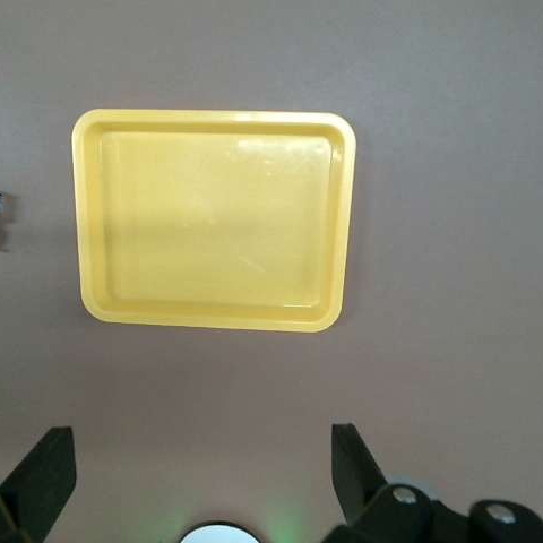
Prompt: Give the vertical distance between the gripper's pointing direction and the tray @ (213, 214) in the hand-mounted camera view. Answer in inches. Round it. Tell me briefly.
Response: Move 3 inches up.

Prompt: How far forward is the tray, measured from the fingertips along where the gripper points? Answer in inches. Round it. Tell me briefly.
Response: 16 inches in the pointing direction.

